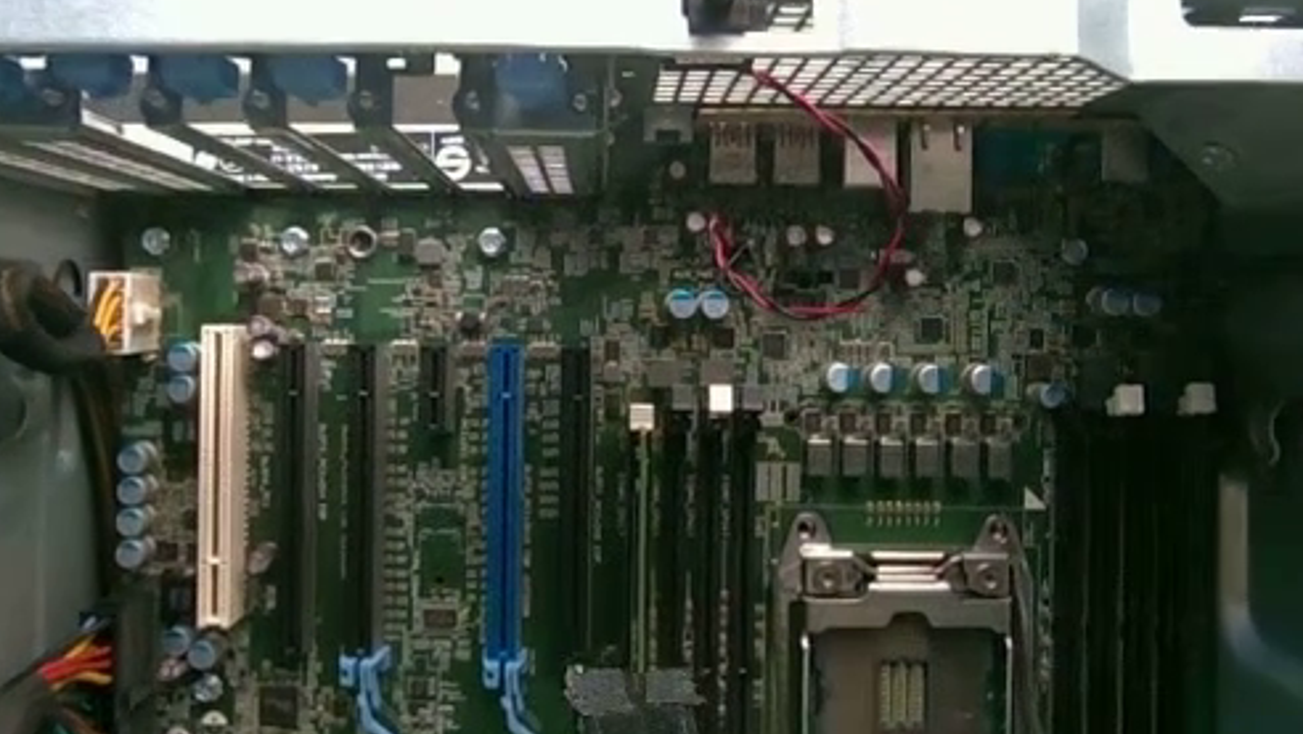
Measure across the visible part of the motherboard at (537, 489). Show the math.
Physical size: about 27.6 cm
Edges: (123, 508), (1057, 467)
Apparent size = sqrt((1057 - 123)^2 + (508 - 467)^2) = 935 px
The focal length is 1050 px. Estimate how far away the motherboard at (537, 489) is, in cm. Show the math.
Depth = focal length * physical size / apparent size = 1050 * 27.6 / 935 = 31.0 cm
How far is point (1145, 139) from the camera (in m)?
0.28
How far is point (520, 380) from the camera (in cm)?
30.3
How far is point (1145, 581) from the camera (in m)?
0.30
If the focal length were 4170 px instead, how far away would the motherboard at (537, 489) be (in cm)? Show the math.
Depth = focal length * physical size / apparent size = 4170 * 27.6 / 935 = 123.1 cm
